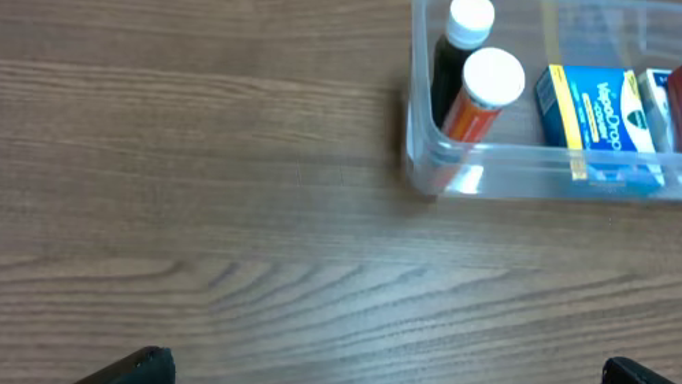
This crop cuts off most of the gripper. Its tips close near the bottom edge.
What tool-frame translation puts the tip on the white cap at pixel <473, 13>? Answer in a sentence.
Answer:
Along the gripper's own axes, the white cap at pixel <473, 13> is offset from the fingertips by 56 millimeters to the right, 63 millimeters up and 240 millimeters forward.
